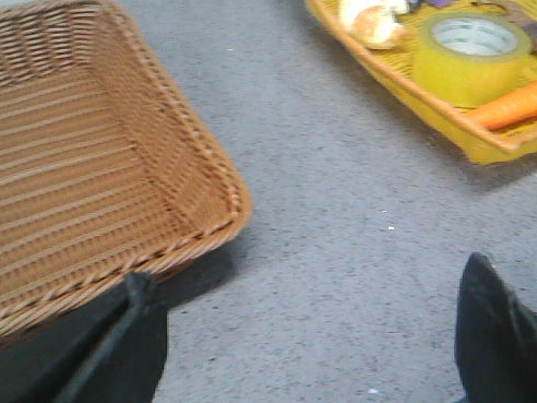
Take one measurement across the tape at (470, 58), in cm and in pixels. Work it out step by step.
Actual size ≈ 10.1 cm
Edge pixels: (419, 41), (518, 75)
Apparent size = √((518 − 419)² + (75 − 41)²) = 105 px
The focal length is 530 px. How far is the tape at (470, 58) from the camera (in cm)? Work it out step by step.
Distance = focal length × actual size ÷ apparent size = 530 × 10.1 ÷ 105 = 51.0 cm
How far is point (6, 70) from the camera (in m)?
0.500
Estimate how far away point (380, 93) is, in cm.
55.4
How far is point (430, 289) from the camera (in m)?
0.385
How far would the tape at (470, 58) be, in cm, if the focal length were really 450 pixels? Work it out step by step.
Distance = focal length × actual size ÷ apparent size = 450 × 10.1 ÷ 105 = 43.3 cm
